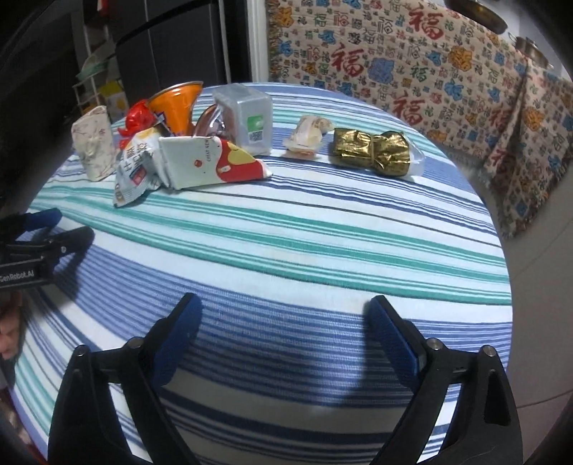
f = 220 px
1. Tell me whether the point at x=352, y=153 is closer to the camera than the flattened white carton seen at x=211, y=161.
No
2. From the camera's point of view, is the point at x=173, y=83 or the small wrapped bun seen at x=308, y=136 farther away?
The point at x=173, y=83
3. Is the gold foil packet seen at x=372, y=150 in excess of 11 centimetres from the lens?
Yes
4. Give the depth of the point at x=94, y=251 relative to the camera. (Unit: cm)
13.1 centimetres
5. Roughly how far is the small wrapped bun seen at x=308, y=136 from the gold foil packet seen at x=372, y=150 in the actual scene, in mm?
61 millimetres
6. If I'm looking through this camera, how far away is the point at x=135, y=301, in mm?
111 millimetres
